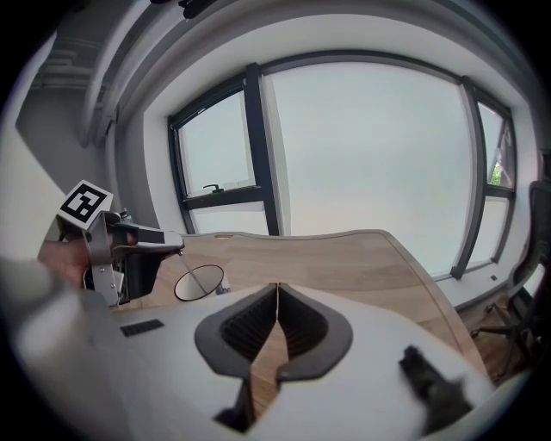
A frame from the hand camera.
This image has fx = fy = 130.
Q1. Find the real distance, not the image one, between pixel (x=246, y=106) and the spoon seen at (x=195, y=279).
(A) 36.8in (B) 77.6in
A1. A

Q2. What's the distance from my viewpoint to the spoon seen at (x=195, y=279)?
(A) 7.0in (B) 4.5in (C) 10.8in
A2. A

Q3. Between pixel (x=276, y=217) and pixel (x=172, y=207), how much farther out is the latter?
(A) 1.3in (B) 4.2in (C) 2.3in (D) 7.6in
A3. D

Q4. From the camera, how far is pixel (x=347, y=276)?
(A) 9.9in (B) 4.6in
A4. A

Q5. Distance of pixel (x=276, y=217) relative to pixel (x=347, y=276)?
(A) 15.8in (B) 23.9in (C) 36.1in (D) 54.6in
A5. B

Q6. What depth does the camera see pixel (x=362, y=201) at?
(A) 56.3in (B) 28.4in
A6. B

